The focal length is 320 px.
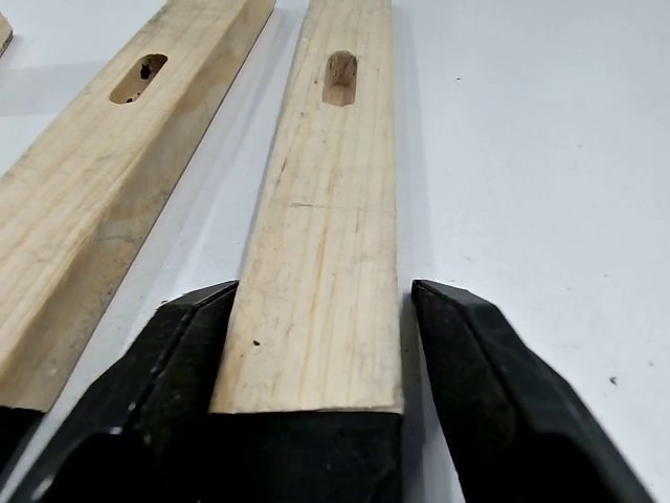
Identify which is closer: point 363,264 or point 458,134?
point 363,264

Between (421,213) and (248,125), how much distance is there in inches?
3.42

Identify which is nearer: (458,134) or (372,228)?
(372,228)

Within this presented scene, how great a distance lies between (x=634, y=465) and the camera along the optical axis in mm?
79

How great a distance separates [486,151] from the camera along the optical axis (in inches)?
5.21

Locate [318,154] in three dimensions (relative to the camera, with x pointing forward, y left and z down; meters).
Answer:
(0.103, 0.004, -0.038)

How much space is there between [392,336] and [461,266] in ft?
0.16

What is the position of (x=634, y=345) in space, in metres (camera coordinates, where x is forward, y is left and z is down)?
(0.094, -0.090, 0.022)

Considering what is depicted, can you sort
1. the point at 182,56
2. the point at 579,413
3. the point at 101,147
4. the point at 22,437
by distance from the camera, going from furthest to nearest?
the point at 182,56 > the point at 101,147 > the point at 22,437 > the point at 579,413

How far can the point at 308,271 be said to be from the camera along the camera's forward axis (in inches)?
3.21

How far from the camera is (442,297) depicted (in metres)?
0.08

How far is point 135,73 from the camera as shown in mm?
127

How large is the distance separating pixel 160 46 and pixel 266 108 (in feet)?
0.16

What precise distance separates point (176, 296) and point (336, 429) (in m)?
0.07

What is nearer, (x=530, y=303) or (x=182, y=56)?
(x=530, y=303)

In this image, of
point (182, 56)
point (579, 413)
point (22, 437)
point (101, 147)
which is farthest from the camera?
point (182, 56)

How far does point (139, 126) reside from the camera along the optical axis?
0.359ft

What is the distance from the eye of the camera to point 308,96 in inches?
4.61

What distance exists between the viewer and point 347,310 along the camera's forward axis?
76mm

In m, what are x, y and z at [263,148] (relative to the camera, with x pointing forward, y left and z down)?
(0.136, 0.030, -0.052)

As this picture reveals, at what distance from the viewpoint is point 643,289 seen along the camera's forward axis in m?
0.10

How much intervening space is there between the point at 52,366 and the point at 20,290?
2.0cm

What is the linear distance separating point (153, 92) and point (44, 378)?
0.10m
